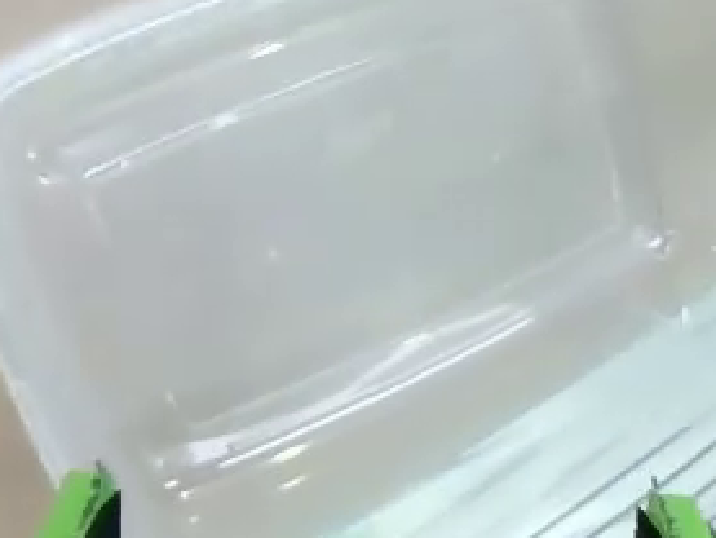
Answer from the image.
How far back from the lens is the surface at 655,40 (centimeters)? 44.8 cm from the camera.
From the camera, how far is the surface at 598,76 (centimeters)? 43.8 cm, roughly.
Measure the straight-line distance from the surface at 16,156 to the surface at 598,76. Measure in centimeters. I get 26.9 cm.
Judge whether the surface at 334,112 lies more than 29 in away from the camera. No.
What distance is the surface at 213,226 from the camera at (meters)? I'd estimate 0.378 m.
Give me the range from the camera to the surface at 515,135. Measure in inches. It's 16.7 in away.
